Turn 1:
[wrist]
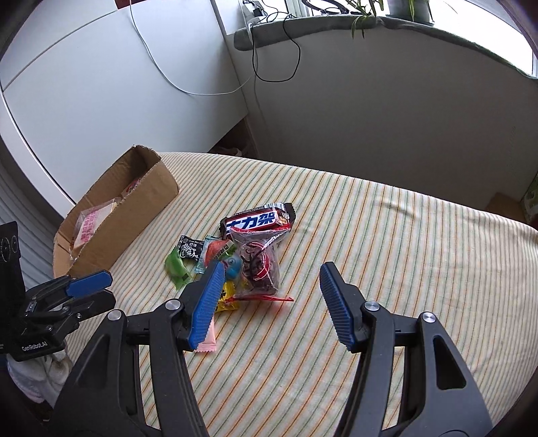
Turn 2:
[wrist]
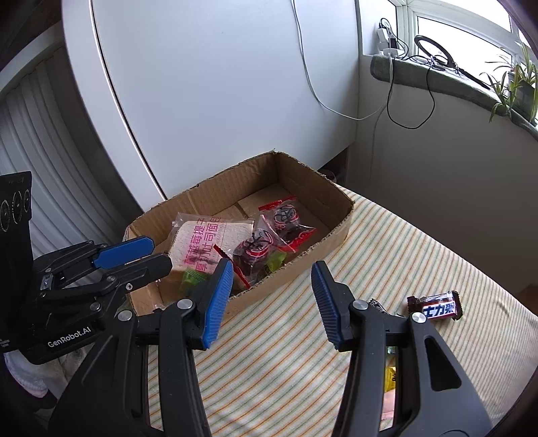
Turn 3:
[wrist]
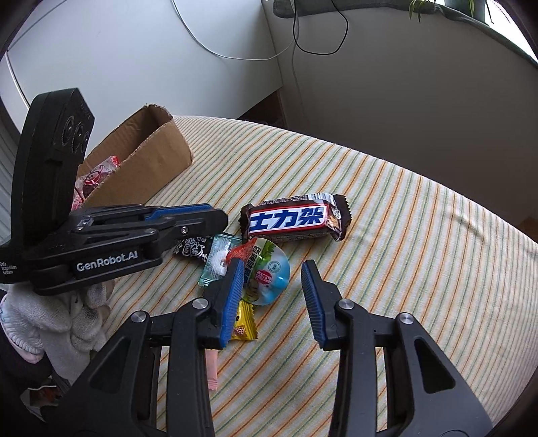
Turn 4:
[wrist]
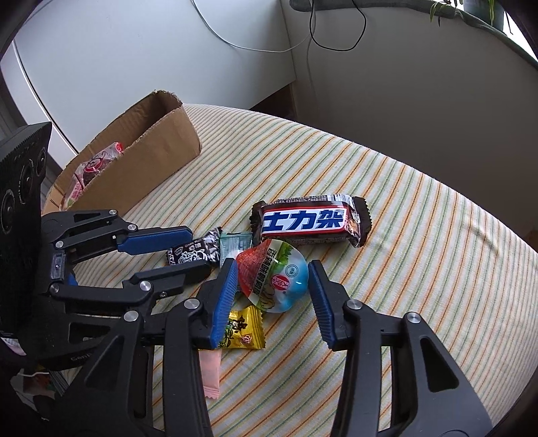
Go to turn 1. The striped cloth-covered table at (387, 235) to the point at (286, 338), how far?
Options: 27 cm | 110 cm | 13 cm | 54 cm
13 cm
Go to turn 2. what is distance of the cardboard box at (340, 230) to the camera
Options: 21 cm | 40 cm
21 cm
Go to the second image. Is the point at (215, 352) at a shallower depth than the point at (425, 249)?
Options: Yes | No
Yes
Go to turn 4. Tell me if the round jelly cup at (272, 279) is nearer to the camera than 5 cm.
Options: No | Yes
No
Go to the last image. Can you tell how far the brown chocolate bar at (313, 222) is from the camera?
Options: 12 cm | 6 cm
12 cm
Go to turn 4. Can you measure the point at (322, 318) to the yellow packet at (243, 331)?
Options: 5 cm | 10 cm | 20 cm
5 cm
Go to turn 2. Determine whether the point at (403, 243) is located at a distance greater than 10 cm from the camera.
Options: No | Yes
Yes
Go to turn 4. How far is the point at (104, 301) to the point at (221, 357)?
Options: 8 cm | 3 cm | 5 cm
8 cm
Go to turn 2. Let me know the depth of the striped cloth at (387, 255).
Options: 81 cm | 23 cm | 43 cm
23 cm
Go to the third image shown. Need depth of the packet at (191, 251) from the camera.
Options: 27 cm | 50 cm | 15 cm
15 cm
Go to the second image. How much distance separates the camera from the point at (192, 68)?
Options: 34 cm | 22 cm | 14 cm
22 cm
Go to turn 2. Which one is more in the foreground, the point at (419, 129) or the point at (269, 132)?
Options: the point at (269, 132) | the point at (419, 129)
the point at (269, 132)
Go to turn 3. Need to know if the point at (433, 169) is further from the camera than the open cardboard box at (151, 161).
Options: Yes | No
Yes
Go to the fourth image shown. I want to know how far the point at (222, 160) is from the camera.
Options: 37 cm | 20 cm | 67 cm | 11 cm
20 cm
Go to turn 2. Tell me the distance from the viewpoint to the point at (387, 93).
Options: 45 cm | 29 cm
45 cm
